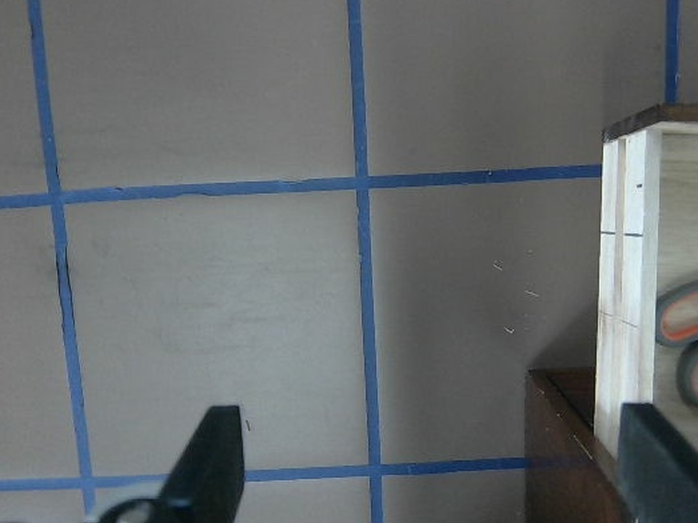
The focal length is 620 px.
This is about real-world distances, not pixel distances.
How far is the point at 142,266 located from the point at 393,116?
23.0 centimetres

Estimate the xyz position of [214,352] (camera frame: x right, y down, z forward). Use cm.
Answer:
(-10.7, 7.3, 50.2)

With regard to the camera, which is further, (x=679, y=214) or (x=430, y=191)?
(x=430, y=191)

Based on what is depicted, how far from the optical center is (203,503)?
0.12m

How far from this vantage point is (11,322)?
1.662ft

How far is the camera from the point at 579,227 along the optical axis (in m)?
0.48

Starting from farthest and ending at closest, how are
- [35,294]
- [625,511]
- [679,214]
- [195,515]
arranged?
1. [35,294]
2. [679,214]
3. [625,511]
4. [195,515]

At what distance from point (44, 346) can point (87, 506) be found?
0.14 m

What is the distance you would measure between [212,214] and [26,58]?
187 millimetres

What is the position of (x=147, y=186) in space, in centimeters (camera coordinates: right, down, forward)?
(-15.8, -5.9, 49.2)

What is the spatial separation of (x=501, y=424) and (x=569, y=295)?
0.386 feet

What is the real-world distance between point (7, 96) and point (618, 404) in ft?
1.61

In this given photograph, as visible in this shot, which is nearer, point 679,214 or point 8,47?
point 679,214

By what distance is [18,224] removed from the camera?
49.7cm

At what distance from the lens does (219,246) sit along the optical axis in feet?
1.62

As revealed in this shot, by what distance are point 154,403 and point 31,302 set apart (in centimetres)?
12.6

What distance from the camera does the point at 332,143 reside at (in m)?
0.48

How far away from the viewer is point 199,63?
480 millimetres

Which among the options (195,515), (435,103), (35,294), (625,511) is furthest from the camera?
(35,294)

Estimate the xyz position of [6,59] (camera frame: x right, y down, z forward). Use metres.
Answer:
(-0.266, -0.157, 0.486)

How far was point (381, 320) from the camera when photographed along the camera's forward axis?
49.2 cm

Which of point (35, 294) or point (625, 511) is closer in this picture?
point (625, 511)

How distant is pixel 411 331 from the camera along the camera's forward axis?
1.612 feet
